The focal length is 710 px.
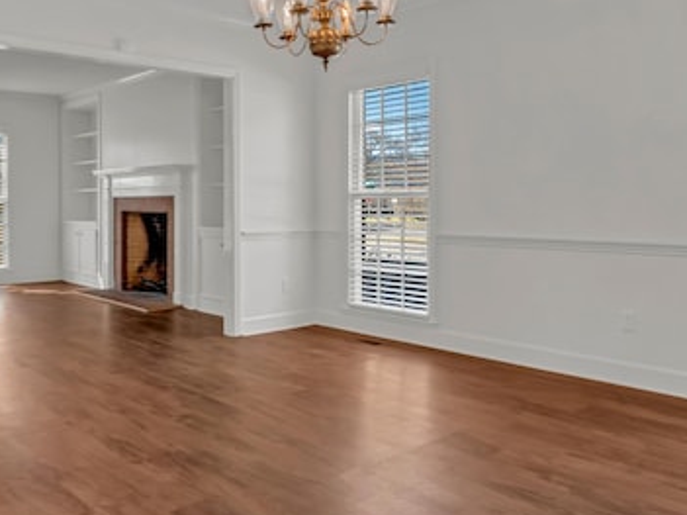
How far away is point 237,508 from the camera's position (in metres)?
2.61

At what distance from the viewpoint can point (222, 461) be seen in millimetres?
3086

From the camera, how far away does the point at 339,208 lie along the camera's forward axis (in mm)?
6294

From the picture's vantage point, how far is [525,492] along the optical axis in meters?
2.88

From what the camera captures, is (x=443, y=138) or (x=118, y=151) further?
(x=118, y=151)

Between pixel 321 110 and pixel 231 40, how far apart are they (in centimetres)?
107

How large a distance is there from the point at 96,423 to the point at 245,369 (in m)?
1.41

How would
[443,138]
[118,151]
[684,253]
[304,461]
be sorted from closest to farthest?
[304,461]
[684,253]
[443,138]
[118,151]

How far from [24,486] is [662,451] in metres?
2.78

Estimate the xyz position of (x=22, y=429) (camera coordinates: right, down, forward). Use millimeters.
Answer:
(-1594, 857, 3397)

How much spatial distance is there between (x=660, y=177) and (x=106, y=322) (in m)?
4.82

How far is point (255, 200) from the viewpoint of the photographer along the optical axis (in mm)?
6056

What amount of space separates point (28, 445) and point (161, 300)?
4675 millimetres

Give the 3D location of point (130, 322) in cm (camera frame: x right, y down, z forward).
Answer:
(-206, 62, 667)

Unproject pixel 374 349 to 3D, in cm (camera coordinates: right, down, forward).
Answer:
(23, 70, 551)

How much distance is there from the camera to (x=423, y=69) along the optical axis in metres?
5.58

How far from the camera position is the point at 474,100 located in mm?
5305

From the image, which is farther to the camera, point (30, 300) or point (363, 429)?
point (30, 300)

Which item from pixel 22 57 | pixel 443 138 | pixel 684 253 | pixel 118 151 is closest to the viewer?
pixel 684 253

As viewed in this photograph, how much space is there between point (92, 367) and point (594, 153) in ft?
11.8

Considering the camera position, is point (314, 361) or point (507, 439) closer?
point (507, 439)

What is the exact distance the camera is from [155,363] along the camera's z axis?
4950 mm

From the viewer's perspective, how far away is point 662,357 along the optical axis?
4.47 m
